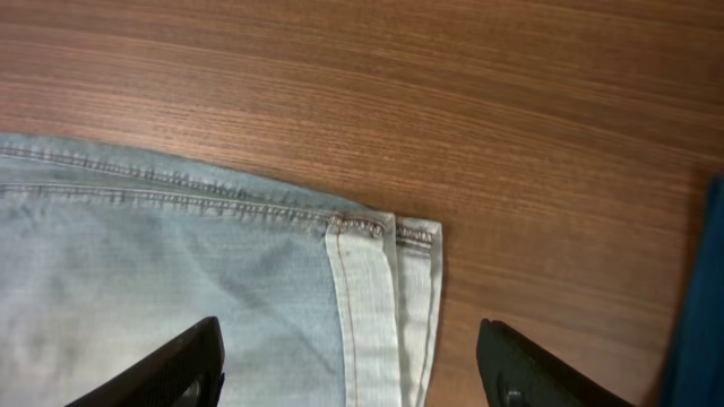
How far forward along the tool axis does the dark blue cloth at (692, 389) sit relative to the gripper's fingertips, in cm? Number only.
7.0
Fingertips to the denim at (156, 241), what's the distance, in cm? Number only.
20.9
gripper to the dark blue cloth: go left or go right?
right
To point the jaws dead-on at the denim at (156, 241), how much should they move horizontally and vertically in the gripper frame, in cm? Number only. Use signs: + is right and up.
-14.0, -5.8
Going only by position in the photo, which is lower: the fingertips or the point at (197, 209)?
the fingertips
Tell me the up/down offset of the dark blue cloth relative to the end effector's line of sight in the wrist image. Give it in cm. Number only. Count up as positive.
-10.7
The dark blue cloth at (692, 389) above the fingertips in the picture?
no
